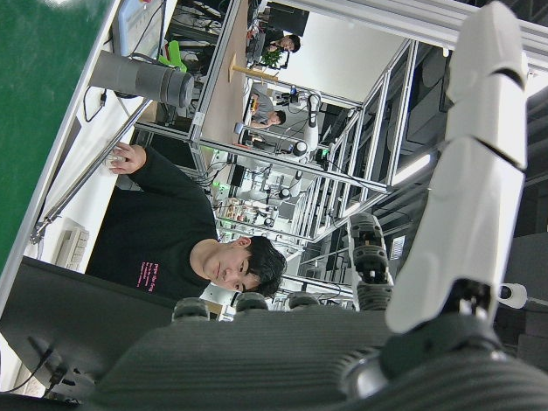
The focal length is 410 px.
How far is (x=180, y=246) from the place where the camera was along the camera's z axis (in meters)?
1.330

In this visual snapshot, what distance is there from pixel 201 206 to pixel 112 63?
663 millimetres

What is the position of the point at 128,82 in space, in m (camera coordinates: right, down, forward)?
(-0.299, -0.252, 0.833)

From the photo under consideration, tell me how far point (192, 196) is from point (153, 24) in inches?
21.68

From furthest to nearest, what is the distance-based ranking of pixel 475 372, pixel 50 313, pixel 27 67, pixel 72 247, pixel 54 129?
1. pixel 72 247
2. pixel 50 313
3. pixel 54 129
4. pixel 27 67
5. pixel 475 372

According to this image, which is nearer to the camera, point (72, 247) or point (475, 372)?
point (475, 372)

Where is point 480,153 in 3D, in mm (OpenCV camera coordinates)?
(55, -14, 107)

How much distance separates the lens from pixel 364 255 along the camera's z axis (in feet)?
0.748

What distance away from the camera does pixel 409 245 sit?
11.7 centimetres

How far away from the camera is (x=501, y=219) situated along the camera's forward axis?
102 millimetres

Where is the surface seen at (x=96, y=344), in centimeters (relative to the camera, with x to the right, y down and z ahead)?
(-24.9, 19.5, 56.8)

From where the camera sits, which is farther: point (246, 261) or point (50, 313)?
point (246, 261)

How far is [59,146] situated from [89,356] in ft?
1.417

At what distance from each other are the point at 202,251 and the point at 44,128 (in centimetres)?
108.2

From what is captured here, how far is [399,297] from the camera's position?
0.358 ft

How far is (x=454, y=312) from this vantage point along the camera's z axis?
0.317 ft

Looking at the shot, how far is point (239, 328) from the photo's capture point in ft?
0.384

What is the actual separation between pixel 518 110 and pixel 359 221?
14.4 cm

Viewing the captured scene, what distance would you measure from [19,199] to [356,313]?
22.4 centimetres

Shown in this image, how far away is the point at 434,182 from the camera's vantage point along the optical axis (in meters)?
0.116

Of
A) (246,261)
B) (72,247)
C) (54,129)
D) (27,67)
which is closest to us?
(27,67)

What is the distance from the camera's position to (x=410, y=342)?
0.100 m

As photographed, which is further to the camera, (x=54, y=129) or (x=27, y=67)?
(x=54, y=129)
